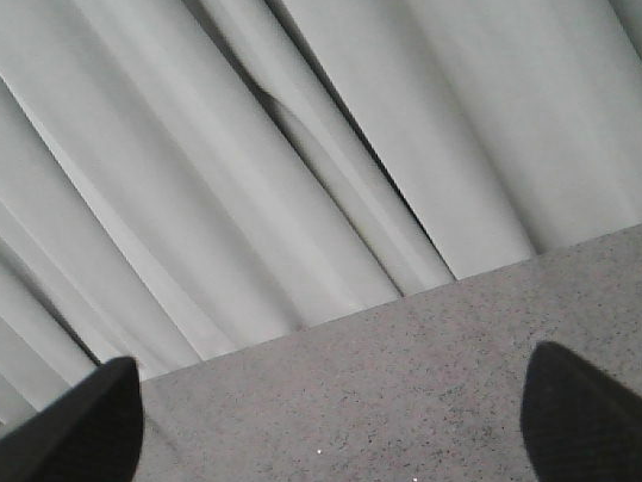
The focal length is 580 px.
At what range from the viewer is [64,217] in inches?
33.50

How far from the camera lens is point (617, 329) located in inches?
18.23

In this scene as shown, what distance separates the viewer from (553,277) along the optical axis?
0.570m

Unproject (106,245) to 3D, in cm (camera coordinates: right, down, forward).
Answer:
(-31.5, 0.6, 87.0)

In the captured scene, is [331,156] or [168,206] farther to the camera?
[168,206]

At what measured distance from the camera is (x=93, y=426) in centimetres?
9.3

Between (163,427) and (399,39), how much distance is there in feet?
1.918

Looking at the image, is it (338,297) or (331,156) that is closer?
(331,156)

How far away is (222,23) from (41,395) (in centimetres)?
86.3

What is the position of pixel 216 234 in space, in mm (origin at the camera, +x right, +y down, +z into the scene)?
(-141, -9, 786)

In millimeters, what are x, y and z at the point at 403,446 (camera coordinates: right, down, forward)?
(70, 174, 496)

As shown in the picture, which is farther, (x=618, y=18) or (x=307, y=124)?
(x=307, y=124)

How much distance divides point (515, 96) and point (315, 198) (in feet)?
0.829

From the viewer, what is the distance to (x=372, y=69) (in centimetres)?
57.7

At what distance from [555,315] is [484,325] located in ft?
0.235

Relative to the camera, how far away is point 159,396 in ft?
2.961

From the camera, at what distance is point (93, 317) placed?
0.969 m

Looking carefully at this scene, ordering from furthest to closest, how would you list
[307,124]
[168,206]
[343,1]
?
[168,206] > [307,124] > [343,1]

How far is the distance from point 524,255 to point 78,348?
0.797 metres

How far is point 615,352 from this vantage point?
1.462ft

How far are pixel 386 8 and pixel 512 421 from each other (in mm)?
387

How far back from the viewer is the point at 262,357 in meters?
0.807

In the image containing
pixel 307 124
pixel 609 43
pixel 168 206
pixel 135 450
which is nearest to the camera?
pixel 135 450
